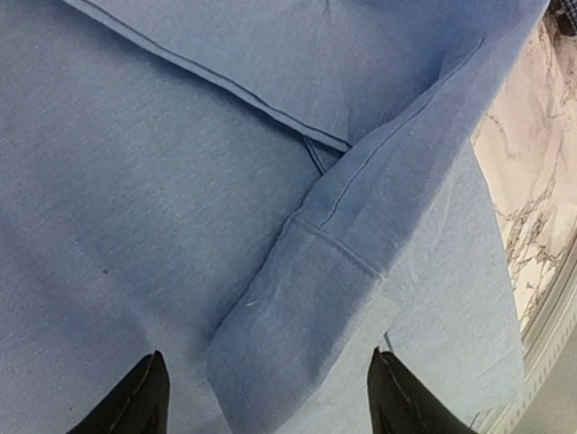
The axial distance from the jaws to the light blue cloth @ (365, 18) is 10.0cm.
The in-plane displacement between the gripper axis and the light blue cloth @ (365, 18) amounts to 4.1cm to the right and 8.4cm up.
